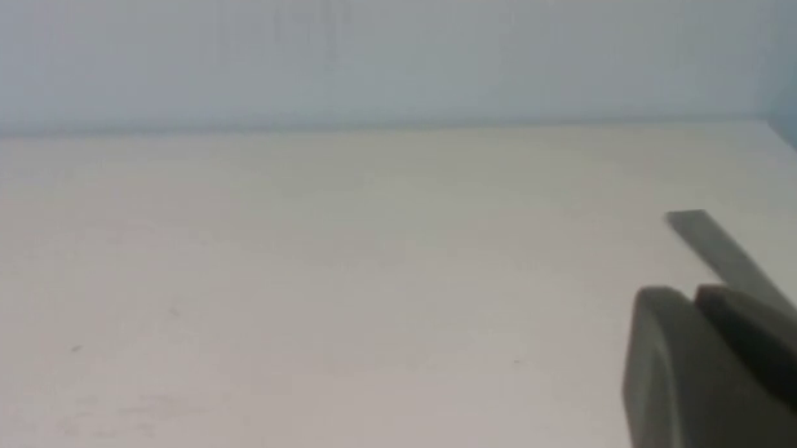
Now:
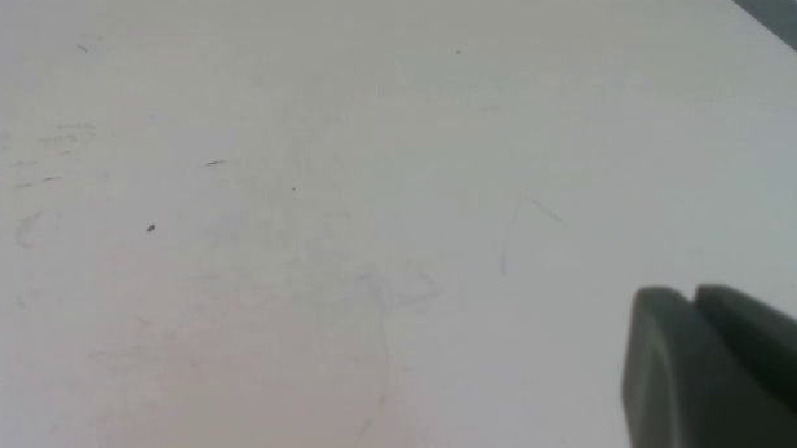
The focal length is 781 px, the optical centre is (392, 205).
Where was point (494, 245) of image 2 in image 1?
out of view
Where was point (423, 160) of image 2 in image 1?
out of view
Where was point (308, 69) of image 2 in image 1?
[375, 360]
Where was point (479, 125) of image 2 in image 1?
[535, 444]
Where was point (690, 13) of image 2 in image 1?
hidden
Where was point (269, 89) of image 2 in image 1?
[337, 378]
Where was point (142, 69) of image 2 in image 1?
[223, 343]
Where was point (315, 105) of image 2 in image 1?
[379, 400]
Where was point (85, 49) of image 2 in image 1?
[175, 317]
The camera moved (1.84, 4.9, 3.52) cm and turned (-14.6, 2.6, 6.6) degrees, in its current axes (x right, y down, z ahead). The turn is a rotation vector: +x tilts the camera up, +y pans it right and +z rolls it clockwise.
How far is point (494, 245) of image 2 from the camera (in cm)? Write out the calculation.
In image 1: out of view, so can't triangulate
Estimated depth ≈ 34.3 cm
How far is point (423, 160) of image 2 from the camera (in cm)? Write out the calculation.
In image 1: out of view, so can't triangulate
Estimated depth ≈ 37.8 cm
